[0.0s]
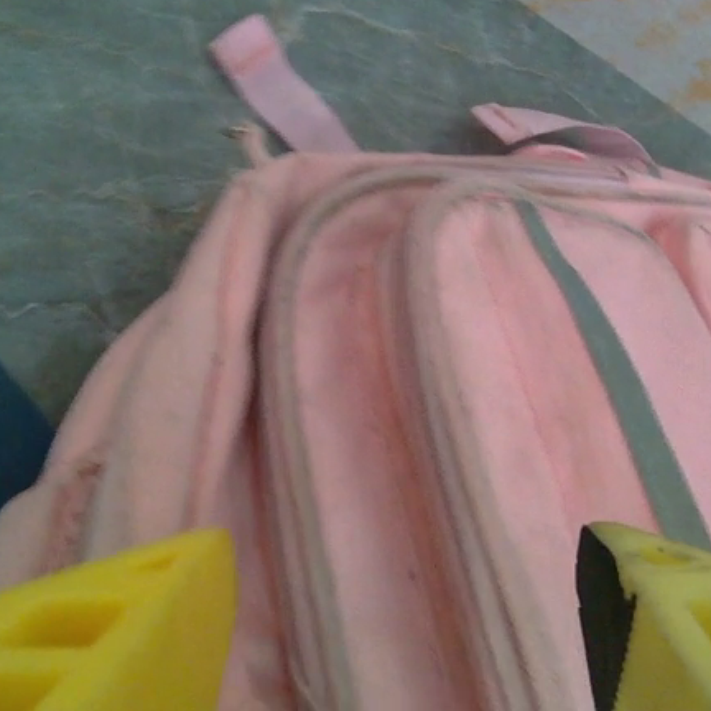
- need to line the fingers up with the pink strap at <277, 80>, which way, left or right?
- left
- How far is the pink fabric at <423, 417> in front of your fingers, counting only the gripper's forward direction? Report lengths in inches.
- approximately 1.9 in
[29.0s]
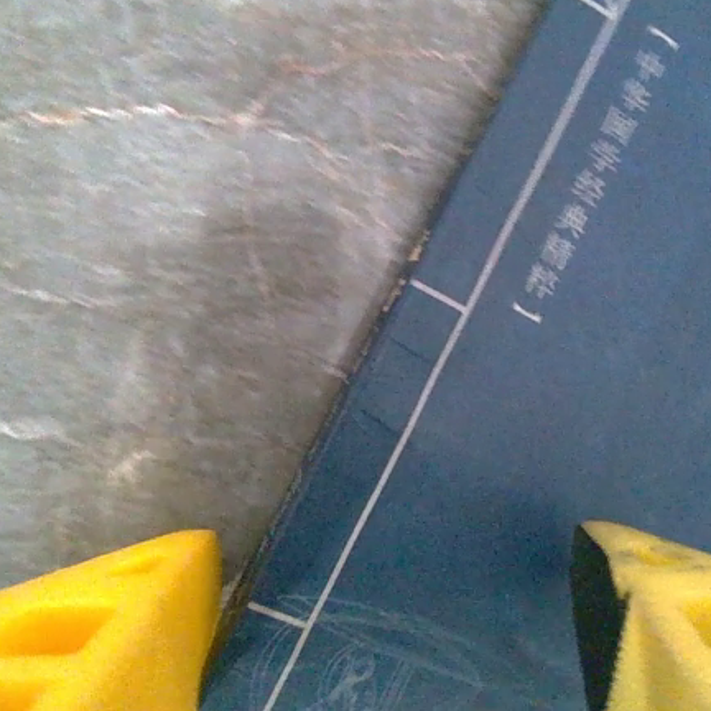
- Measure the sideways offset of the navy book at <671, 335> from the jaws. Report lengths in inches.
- right by 1.6 in
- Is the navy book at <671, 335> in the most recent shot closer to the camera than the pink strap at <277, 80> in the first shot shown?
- yes
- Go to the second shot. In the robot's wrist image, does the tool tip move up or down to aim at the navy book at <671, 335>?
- up
